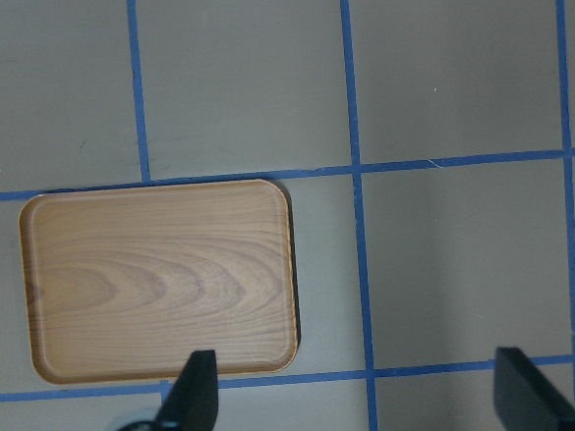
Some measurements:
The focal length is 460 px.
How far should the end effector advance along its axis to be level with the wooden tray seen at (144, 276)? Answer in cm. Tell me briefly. 36.4 cm along the approach axis.
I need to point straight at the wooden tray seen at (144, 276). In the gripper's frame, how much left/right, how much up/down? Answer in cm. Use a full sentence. It's 21.6 cm left and 7.7 cm down in the gripper's frame.
